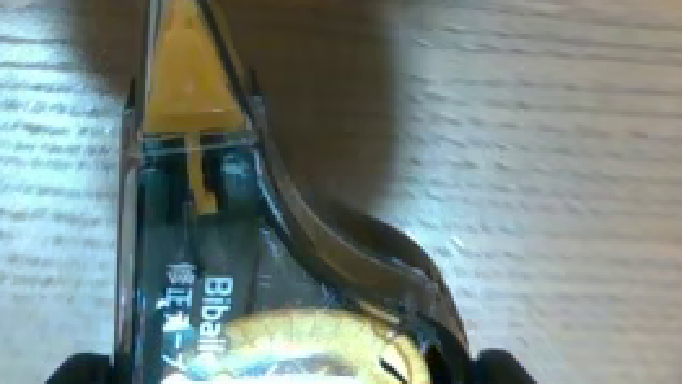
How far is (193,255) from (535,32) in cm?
6.7

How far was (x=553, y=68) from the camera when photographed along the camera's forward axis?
127 mm

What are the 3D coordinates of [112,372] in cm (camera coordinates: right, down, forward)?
(-2.4, 1.8, 8.7)

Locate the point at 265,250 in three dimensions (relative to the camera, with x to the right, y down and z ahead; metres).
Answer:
(-0.007, 0.005, 0.081)

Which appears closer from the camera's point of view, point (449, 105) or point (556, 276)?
point (449, 105)

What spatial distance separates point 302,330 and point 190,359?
0.43 inches

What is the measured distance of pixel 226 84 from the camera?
0.082 metres

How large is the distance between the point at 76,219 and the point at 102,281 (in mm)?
13

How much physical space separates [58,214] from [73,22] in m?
0.032

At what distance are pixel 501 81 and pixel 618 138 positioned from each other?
23mm

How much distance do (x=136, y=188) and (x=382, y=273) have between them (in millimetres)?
26

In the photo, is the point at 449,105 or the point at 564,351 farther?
the point at 564,351

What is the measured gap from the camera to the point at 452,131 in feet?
0.428

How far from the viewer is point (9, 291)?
0.135m

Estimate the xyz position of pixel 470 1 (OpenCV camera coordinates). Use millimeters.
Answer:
(18, -27, 119)

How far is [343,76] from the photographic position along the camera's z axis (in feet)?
0.402

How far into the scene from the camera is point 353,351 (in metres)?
0.083

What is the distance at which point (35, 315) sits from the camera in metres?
0.138

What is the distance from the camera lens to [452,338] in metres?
0.087

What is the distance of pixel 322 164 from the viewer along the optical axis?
0.427ft
